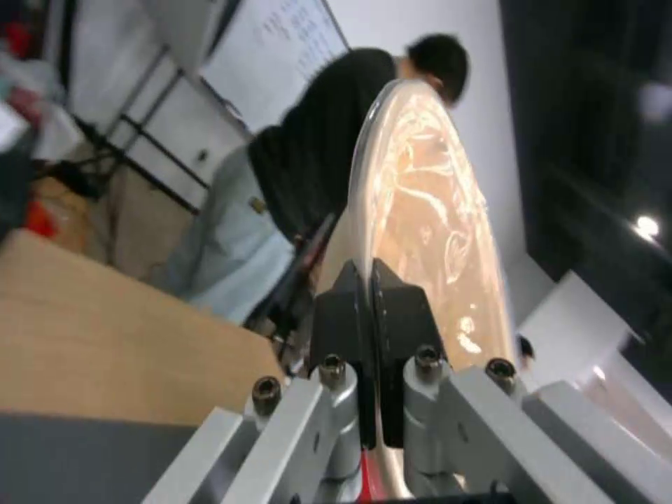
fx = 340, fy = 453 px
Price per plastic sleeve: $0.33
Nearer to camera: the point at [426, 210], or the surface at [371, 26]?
The point at [426, 210].

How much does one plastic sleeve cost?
One plastic sleeve costs $0.33.

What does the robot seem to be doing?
The gripper is holding up an item in shiny clear plastic.

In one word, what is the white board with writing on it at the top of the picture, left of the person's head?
Whiteboard

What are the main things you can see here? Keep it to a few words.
gripper, plastic-wrapped item, person, whiteboard, table

